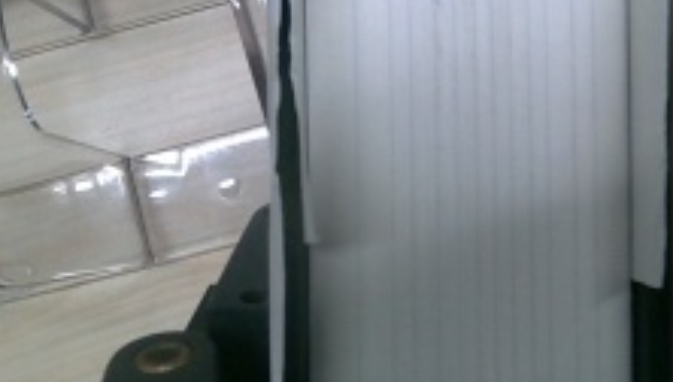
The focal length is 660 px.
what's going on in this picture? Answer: a pale, vertically lined surface fills much of the right side up close, with a dark gripper part and some shiny clear plastic over a light wood-look surface on the left.
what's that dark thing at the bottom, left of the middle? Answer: it looks like a black part of the gripper, with a round brass-coloured fitting on it.
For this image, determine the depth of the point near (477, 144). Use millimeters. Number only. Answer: 71
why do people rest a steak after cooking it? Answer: so it keeps more of its juices
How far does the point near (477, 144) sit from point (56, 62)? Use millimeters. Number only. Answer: 264
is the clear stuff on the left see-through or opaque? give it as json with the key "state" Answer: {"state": "see-through"}
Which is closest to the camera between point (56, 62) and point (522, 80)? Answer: point (522, 80)
